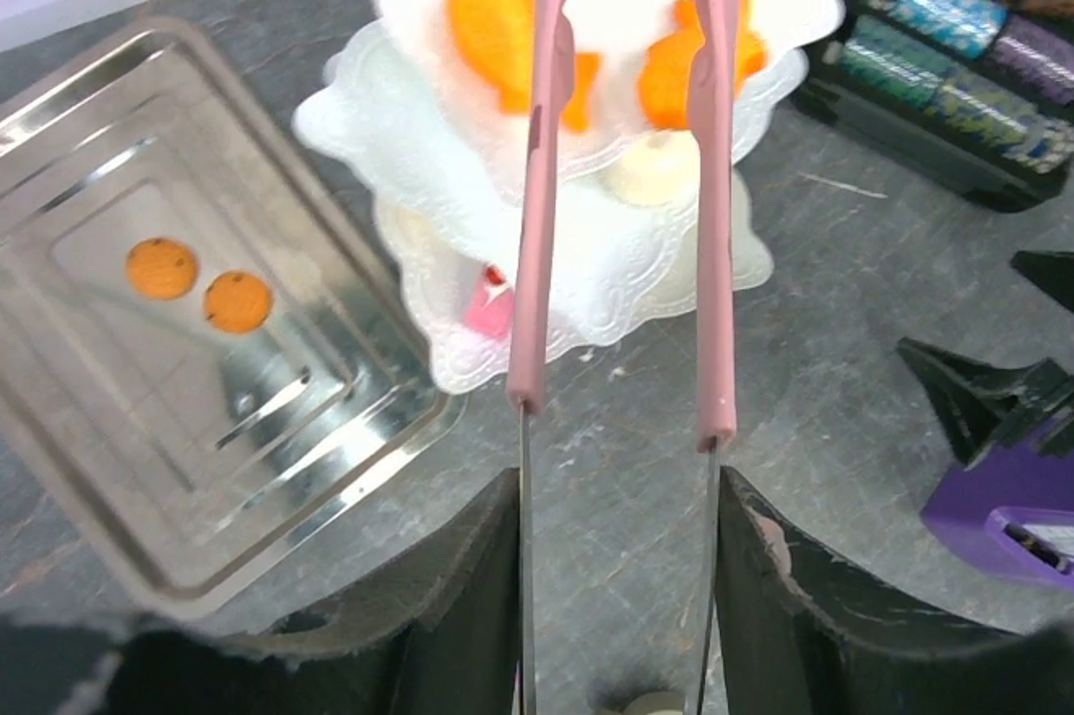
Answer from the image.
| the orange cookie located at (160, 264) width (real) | 47 mm. |
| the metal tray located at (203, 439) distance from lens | 471 mm. |
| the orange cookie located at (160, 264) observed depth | 467 mm. |
